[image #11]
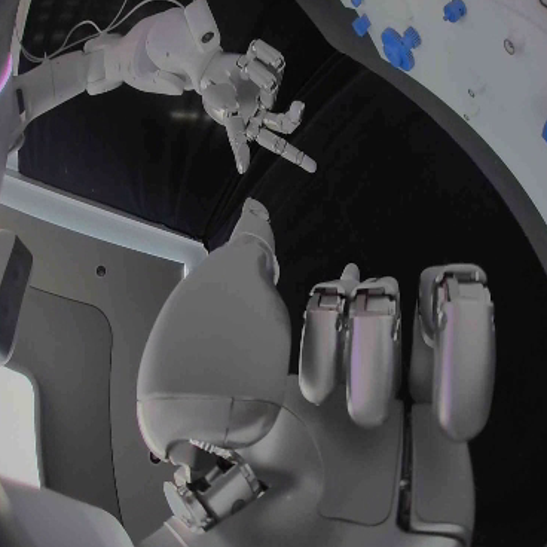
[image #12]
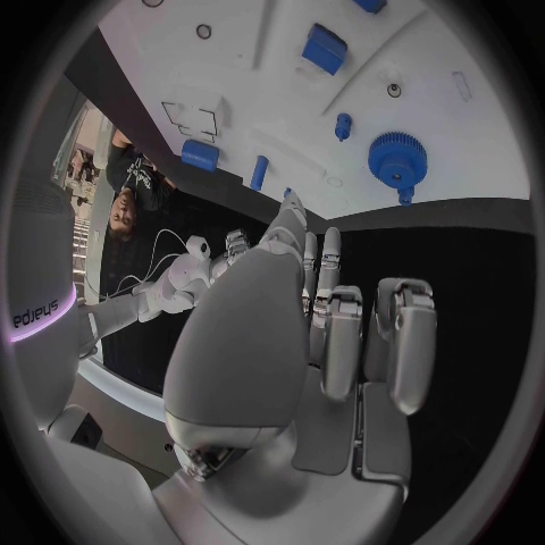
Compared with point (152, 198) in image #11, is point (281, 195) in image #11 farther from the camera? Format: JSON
{"answer": false}
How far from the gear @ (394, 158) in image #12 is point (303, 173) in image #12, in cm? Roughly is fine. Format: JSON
{"answer_cm": 12}
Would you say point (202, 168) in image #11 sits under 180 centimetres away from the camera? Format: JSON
{"answer": true}
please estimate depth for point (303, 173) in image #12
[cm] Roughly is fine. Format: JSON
{"answer_cm": 20}
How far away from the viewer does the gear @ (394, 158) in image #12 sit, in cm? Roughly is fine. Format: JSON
{"answer_cm": 10}
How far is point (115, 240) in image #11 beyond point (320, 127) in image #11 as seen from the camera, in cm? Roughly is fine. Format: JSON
{"answer_cm": 38}
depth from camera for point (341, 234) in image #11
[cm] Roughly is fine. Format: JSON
{"answer_cm": 62}
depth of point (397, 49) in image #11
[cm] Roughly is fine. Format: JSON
{"answer_cm": 17}
